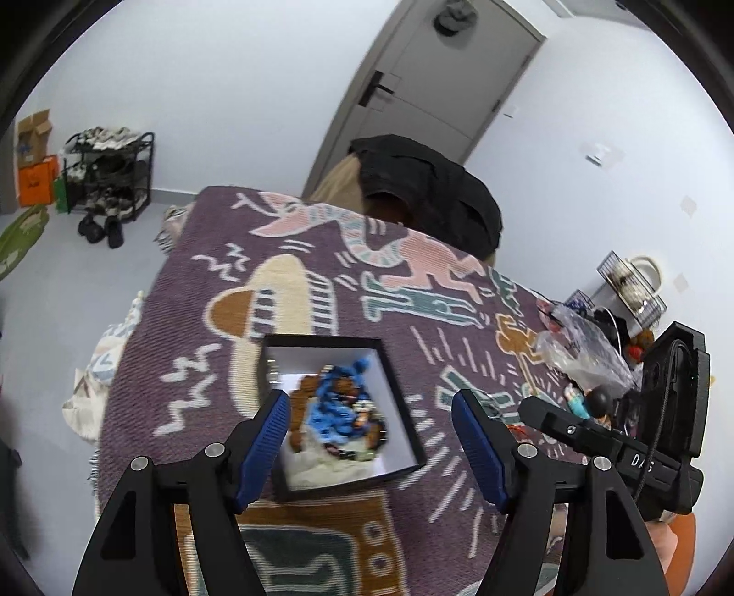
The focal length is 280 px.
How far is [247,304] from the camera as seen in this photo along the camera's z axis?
10.99 inches

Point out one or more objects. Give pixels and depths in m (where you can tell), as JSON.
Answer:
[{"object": "black box", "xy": [398, 394], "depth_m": 0.218}, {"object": "clear plastic bag", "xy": [578, 349]}, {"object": "shoe rack", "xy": [110, 174]}, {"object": "patterned blanket", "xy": [293, 257], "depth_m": 0.363}, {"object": "black jacket", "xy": [426, 192], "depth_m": 0.660}]

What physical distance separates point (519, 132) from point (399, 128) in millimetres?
707

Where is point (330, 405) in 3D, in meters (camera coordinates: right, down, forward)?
(-0.030, 0.067, 0.209)

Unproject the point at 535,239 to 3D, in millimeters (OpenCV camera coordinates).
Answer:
(767, -369, 1108)

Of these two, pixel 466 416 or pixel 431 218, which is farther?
pixel 431 218

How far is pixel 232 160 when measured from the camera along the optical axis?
4.291 feet

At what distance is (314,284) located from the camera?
0.345 metres

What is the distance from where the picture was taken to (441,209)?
0.686 m

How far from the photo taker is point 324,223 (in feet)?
1.428

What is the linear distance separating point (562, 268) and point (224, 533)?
4.191 ft

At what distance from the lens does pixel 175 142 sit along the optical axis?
109.2cm

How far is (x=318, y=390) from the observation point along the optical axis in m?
0.212

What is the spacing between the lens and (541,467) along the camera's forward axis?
64 mm

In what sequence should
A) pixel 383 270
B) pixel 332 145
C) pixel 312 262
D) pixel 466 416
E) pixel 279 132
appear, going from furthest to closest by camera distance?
pixel 332 145
pixel 279 132
pixel 383 270
pixel 312 262
pixel 466 416

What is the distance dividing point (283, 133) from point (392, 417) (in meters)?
1.609

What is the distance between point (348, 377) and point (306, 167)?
1.590 meters

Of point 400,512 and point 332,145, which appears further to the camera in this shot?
point 332,145
